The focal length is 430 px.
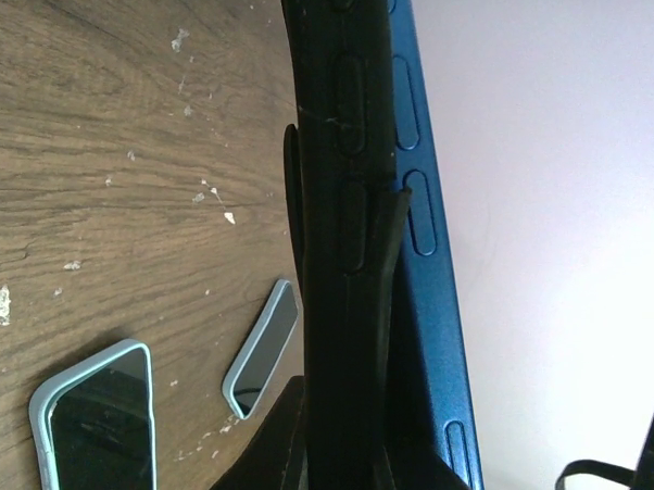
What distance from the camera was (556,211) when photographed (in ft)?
2.36

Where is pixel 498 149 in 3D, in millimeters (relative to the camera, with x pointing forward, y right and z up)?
(739, 300, 168)

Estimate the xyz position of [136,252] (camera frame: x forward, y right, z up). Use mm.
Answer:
(284, -127, -5)

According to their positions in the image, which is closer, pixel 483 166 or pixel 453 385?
pixel 453 385

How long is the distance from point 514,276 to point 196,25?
0.66 m

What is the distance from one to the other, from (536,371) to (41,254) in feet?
2.57

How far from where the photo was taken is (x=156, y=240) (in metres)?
0.30

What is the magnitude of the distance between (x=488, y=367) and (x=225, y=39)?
2.316 feet

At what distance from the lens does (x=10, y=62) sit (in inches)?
7.53

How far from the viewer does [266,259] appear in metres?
0.47

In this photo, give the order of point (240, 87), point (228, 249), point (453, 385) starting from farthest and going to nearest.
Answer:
point (228, 249) > point (240, 87) > point (453, 385)

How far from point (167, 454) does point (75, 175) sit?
246mm

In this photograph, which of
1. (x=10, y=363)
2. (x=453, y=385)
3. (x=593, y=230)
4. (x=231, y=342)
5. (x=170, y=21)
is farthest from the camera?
(x=593, y=230)

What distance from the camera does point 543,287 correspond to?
73.7cm

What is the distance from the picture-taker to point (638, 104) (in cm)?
66.2

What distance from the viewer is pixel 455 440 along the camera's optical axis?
0.07 metres

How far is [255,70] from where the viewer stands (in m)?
0.39

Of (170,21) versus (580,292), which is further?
(580,292)

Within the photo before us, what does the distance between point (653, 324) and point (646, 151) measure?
282mm

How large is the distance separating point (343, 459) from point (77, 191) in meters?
0.23

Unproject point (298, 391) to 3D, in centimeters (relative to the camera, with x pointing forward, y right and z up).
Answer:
(8.0, -0.5, -2.8)

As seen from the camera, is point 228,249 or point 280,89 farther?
point 280,89

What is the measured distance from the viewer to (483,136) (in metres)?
0.74
